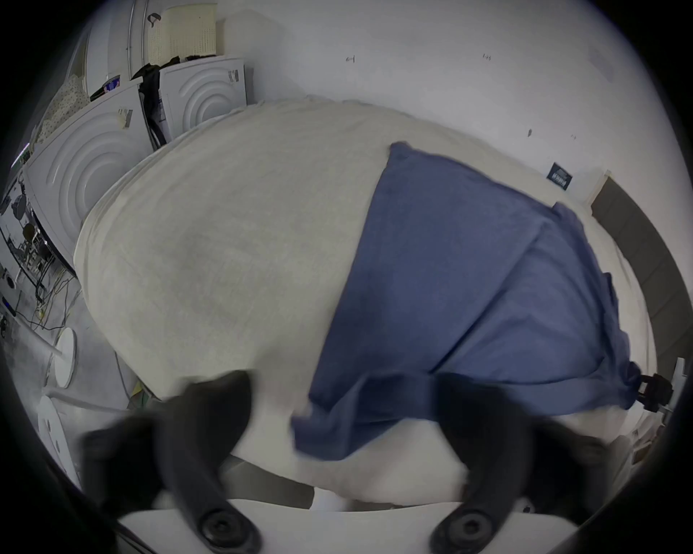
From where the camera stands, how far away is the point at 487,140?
681 millimetres

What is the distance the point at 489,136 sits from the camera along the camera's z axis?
0.664 m

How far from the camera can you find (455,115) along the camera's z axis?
64.2 cm
